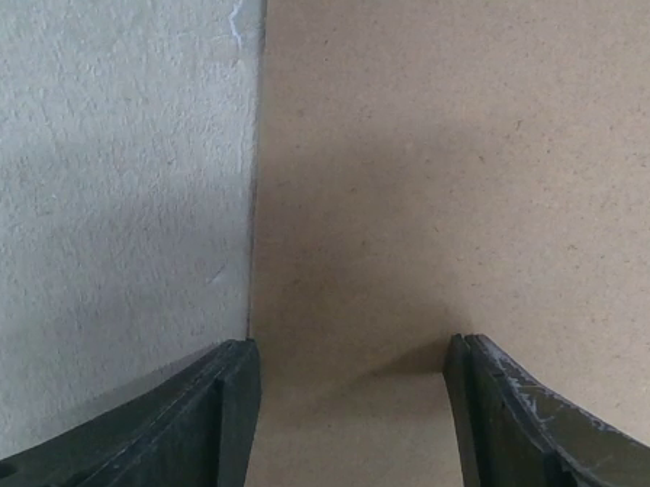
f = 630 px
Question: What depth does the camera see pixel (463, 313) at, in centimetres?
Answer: Maybe 15.1 centimetres.

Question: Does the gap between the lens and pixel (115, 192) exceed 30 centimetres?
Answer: No

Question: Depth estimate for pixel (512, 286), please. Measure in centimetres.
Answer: Its depth is about 14.9 centimetres.

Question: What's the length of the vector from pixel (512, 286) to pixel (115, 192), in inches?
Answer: I'd say 3.7 inches.

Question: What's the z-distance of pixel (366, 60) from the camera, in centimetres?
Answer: 14.0 centimetres or so.

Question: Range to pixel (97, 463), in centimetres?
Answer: Maybe 7.9 centimetres.

